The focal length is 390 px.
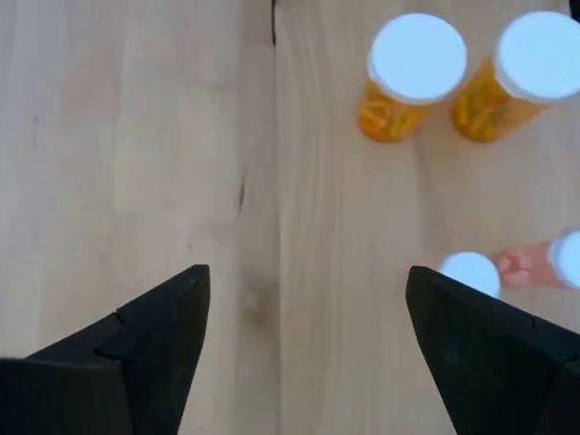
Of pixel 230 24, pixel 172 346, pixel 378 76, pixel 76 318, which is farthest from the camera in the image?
pixel 230 24

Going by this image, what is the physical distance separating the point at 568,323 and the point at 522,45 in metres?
0.158

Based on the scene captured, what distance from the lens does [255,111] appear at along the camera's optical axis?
0.997 feet

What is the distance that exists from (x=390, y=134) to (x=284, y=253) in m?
0.097

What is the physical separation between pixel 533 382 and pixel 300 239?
7.10 inches

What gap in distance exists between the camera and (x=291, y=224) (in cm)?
24.2

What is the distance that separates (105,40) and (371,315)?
0.975ft

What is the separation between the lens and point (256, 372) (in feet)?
0.878

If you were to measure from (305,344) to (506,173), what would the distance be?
16.4cm

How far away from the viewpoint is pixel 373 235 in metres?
0.241

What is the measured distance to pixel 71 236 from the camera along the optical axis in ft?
0.933

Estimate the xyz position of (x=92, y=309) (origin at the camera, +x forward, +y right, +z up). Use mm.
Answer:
(274, -143, -67)

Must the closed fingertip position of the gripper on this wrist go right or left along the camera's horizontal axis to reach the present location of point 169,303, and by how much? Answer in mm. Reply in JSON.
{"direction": "left", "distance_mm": 30}

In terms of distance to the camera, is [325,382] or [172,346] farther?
[325,382]

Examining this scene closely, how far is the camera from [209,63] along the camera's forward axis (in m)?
0.311

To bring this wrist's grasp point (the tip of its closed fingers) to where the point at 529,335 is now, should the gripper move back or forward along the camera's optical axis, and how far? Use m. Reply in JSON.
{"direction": "back", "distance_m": 0.042}

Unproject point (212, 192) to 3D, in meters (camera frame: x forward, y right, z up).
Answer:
(0.292, -0.059, 0.019)

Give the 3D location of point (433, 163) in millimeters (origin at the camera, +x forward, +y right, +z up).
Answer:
(250, 90, 34)

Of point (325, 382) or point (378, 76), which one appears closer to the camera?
point (378, 76)

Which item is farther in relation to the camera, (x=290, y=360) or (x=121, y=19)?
(x=121, y=19)

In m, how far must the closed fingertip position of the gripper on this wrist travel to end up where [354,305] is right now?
0.131

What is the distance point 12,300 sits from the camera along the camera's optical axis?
0.275 m

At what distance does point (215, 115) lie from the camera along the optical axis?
0.303 metres

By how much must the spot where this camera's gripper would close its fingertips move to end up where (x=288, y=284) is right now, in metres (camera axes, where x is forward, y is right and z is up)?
(0.125, -0.007, -0.020)

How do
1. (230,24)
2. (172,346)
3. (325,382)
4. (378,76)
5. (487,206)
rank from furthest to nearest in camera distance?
(230,24)
(487,206)
(325,382)
(378,76)
(172,346)

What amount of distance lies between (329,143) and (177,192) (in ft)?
0.395

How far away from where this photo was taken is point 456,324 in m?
0.083
